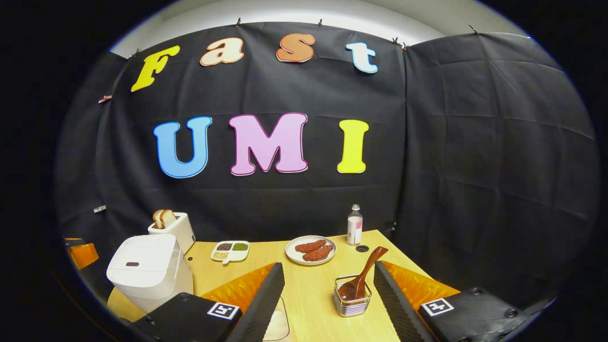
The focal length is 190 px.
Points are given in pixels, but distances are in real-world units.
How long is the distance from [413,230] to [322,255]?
63.9 cm

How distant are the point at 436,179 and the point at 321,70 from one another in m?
0.895

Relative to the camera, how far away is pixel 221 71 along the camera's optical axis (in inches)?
28.29

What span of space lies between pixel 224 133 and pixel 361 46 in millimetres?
1013

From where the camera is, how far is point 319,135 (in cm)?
87.0

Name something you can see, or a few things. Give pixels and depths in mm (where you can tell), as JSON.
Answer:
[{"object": "small bottle", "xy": [354, 225], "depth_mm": 686}, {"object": "wire chopstick holder", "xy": [353, 304]}, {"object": "wooden spoon", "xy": [367, 266], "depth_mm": 376}, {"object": "pale shallow container", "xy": [277, 329]}, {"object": "white rice cooker", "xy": [149, 272]}]

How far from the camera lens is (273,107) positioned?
2.635 feet

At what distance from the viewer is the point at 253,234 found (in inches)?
33.48

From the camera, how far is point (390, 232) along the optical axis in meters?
1.046

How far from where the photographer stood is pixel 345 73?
871 mm

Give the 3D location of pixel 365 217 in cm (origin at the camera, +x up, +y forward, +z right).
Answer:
(-30.4, 98.0, 34.8)

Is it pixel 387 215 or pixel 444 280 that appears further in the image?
pixel 387 215

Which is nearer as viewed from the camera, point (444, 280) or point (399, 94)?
point (444, 280)

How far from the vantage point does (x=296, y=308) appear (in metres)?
0.366

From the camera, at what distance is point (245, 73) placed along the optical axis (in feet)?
2.454

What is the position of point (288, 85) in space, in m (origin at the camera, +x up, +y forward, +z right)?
(0.471, 0.806, -0.088)

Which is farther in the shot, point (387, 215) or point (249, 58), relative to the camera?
point (387, 215)

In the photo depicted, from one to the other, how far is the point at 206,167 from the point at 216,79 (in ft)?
1.597
